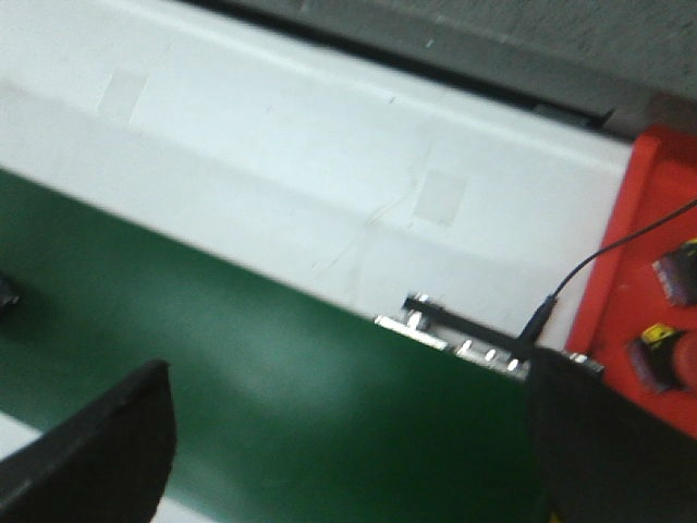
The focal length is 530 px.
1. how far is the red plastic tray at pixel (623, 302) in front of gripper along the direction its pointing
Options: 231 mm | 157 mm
231 mm
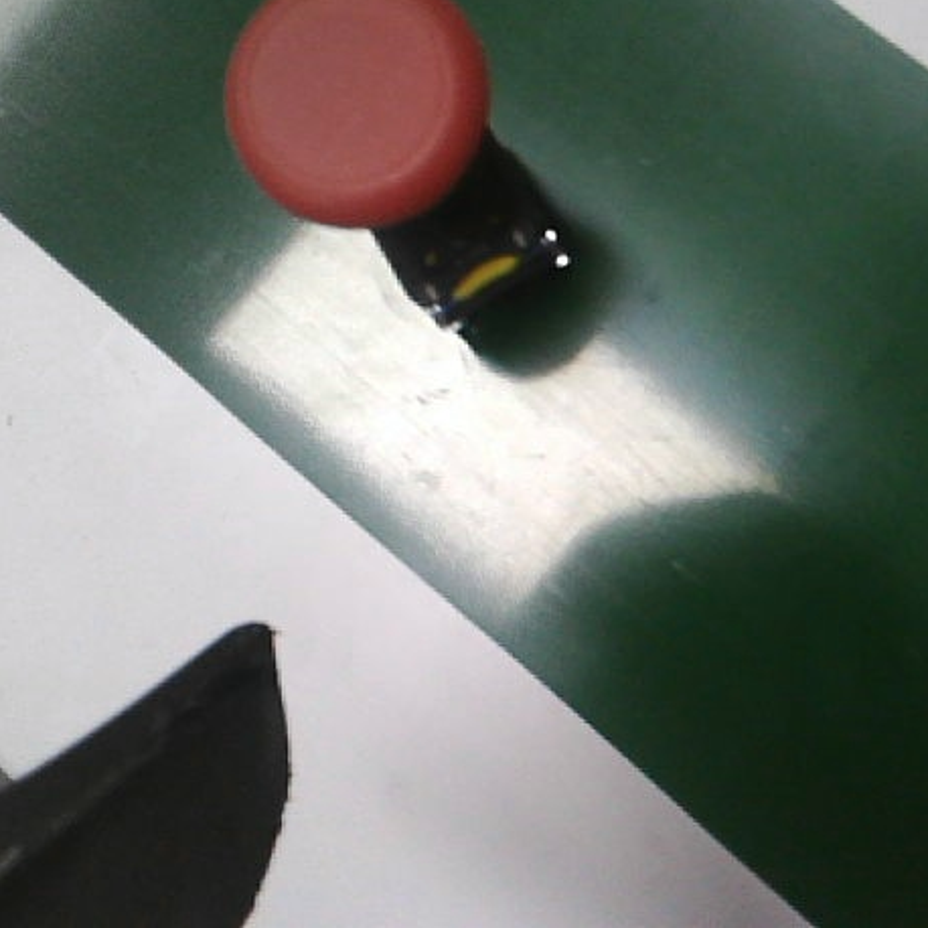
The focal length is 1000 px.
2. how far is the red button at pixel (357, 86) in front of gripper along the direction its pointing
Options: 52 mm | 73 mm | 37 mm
37 mm
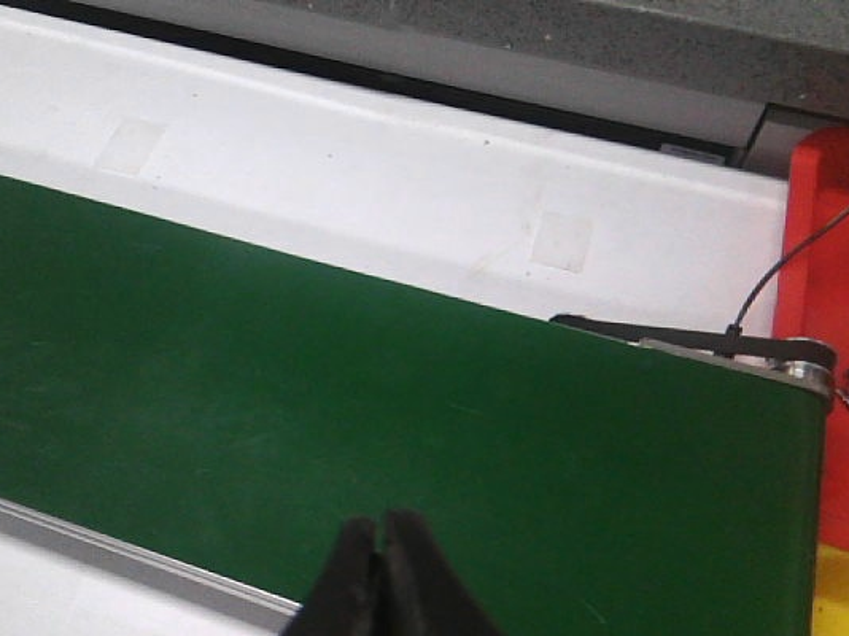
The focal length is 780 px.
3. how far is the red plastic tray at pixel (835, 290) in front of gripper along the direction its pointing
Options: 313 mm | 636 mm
313 mm
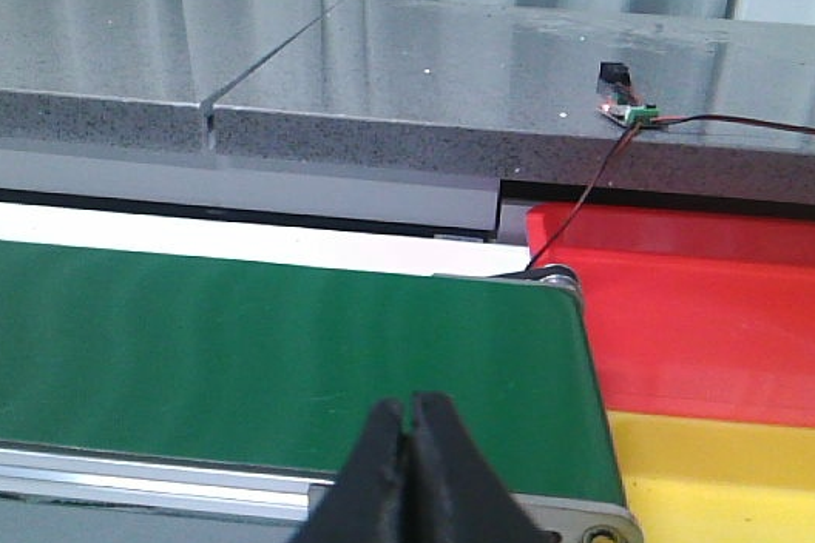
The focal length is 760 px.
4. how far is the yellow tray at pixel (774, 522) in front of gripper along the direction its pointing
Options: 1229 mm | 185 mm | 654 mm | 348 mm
185 mm
